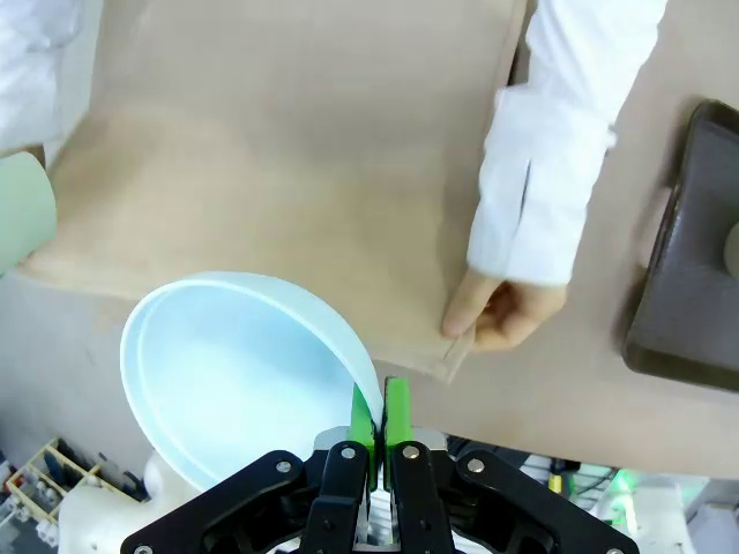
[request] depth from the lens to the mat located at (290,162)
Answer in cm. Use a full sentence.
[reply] In camera coordinates, the mat located at (290,162) has a depth of 37.3 cm.
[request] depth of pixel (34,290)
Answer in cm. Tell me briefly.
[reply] In camera coordinates, pixel (34,290) has a depth of 174.7 cm.
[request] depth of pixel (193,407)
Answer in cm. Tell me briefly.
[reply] In camera coordinates, pixel (193,407) has a depth of 18.2 cm.
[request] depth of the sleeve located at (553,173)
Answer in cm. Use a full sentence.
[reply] In camera coordinates, the sleeve located at (553,173) has a depth of 22.8 cm.
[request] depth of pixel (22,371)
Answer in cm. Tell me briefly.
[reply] In camera coordinates, pixel (22,371) has a depth of 213.2 cm.
